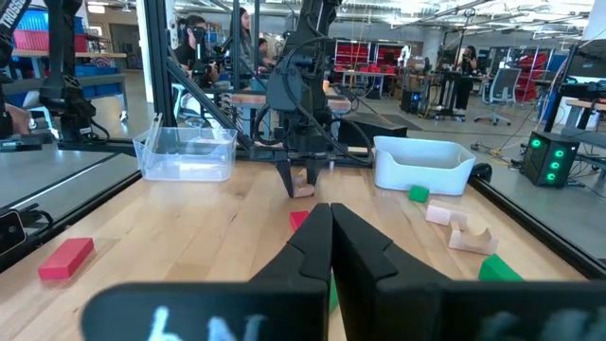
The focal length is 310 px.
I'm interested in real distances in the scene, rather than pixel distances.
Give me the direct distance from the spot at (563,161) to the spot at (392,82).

2786 mm

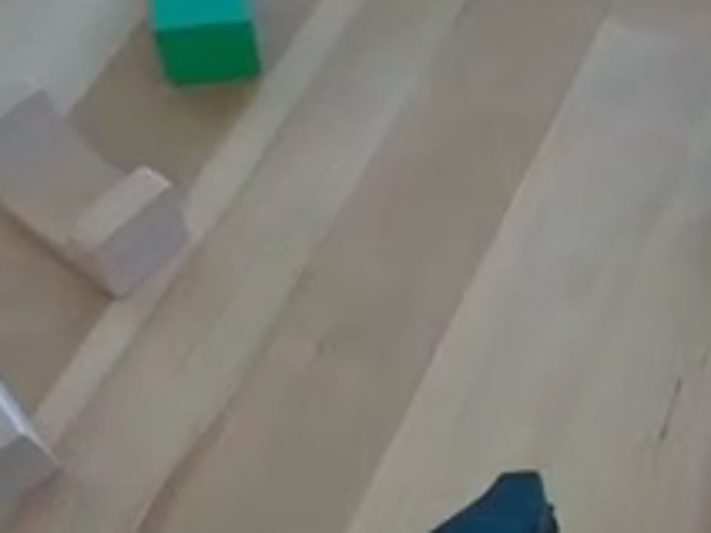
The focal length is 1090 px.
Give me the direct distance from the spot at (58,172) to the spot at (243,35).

74 mm

